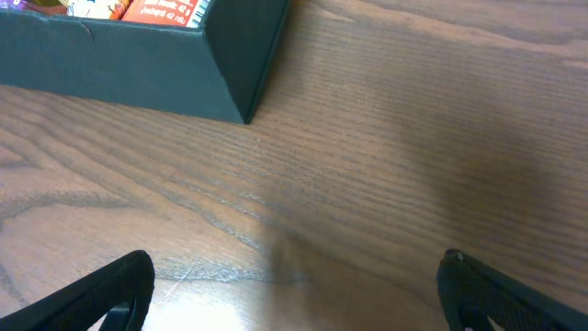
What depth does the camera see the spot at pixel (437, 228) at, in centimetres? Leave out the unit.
15.9

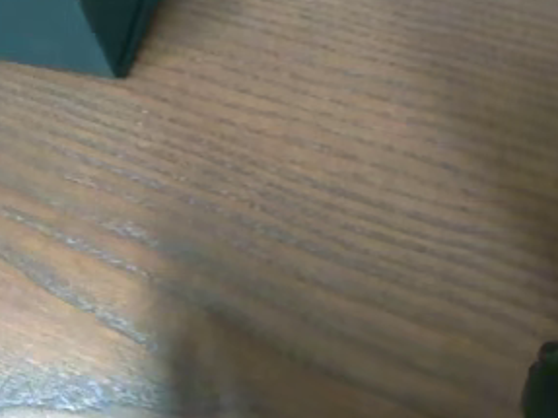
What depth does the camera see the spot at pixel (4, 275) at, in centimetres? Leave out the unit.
16.9

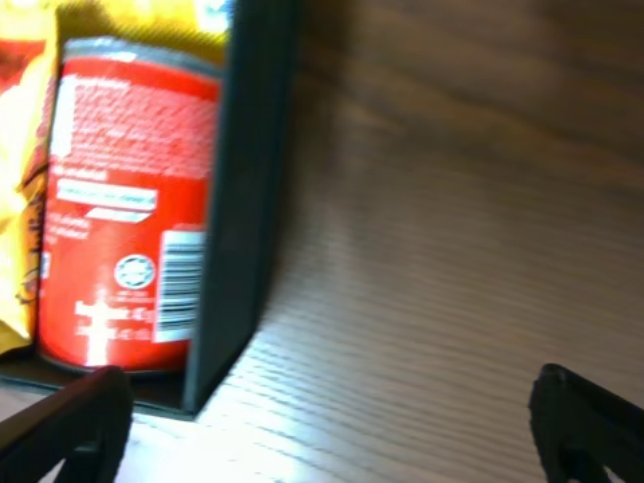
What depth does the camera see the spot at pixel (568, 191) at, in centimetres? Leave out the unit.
19.1

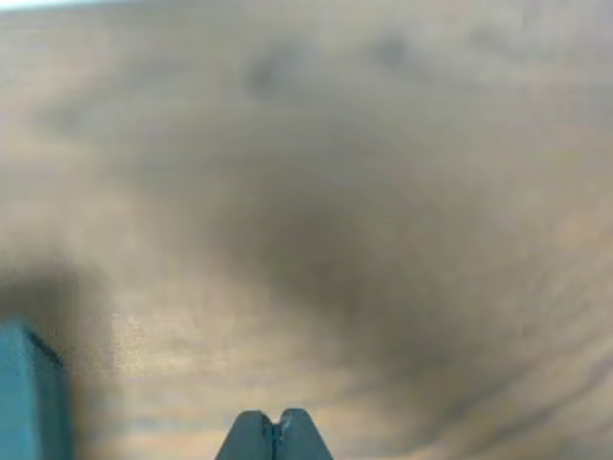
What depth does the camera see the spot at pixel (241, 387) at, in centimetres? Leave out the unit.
34.9

